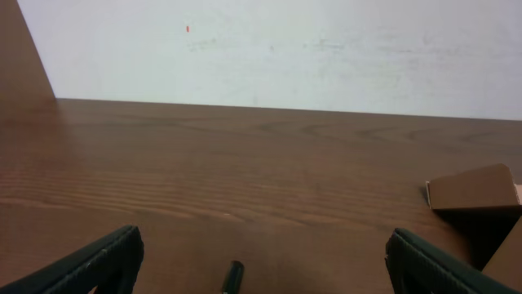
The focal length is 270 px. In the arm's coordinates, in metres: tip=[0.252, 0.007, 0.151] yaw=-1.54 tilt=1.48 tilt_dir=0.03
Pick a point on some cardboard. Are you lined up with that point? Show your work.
Cardboard: at (481, 190)
Where the gripper would land if lowered straight down: below the picture
Gap right in the picture ≈ 0.215 m
Gap up in the picture ≈ 0.135 m
Picture right, in the arm's axes = (cos(yaw), sin(yaw)) = (cos(-1.54), sin(-1.54)) = (0.031, -1.000)
Picture up, in the arm's axes = (-sin(yaw), cos(yaw)) = (1.000, 0.031)
Move = gap right * picture right + gap up * picture up = 0.215 * (0.031, -1.000) + 0.135 * (1.000, 0.031) = (0.142, -0.211) m
Target = tip + move = (0.252, 0.007) + (0.142, -0.211) = (0.394, -0.204) m
Distance to move = sqrt(0.142^2 + (-0.211)^2) = 0.254 m
Lined up (within 0.02 m)? 0.254 >= 0.02, so no
